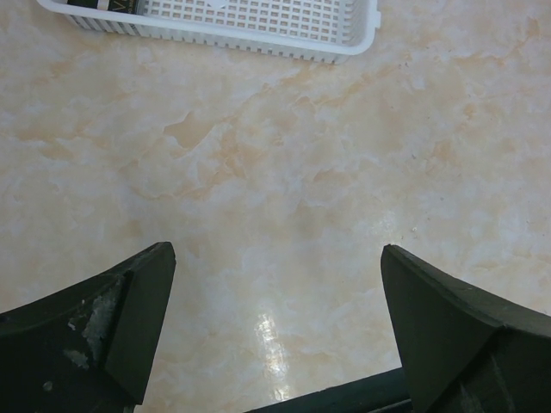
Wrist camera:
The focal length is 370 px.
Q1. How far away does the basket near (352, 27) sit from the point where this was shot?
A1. 334 millimetres.

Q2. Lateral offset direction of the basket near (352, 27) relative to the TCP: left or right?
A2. Right.

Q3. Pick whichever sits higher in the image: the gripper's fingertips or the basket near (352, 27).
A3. The basket near (352, 27).

